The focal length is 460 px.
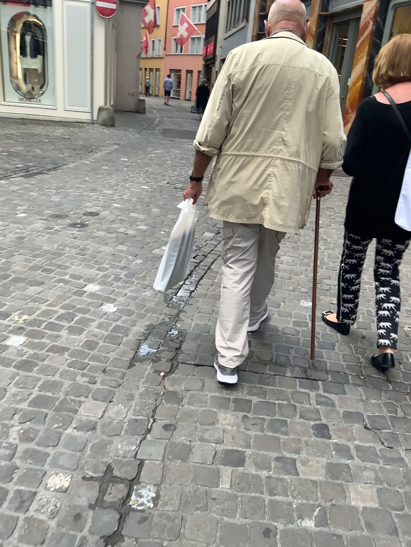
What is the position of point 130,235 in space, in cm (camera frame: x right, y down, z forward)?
(-65, -29, 401)

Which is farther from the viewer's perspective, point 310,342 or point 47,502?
point 310,342

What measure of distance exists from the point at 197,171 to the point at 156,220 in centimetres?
250

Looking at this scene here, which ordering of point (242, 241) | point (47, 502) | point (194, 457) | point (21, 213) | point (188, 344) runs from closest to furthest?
point (47, 502) < point (194, 457) < point (242, 241) < point (188, 344) < point (21, 213)

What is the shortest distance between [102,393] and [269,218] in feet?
3.43

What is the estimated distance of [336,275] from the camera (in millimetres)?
2539

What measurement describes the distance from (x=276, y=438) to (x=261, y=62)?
4.87 ft

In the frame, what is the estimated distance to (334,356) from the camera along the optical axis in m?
2.37

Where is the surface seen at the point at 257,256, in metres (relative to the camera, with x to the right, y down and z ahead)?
(0.24, -0.05, 2.11)

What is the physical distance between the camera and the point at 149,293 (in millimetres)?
2988

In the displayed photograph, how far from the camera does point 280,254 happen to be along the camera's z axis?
387cm

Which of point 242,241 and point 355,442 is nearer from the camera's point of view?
point 355,442

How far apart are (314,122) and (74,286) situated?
182 cm

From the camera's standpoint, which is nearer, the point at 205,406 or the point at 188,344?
the point at 205,406

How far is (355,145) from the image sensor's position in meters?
2.08

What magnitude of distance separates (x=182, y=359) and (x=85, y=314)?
68cm

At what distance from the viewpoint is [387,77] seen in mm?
2020

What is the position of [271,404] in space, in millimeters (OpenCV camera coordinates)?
(294, 598, 2002)

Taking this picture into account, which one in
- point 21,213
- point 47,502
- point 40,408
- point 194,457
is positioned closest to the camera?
point 47,502

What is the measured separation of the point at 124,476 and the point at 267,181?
1249 mm

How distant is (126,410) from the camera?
191cm

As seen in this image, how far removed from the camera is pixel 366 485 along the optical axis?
160 centimetres

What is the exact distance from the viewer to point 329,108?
75.0 inches
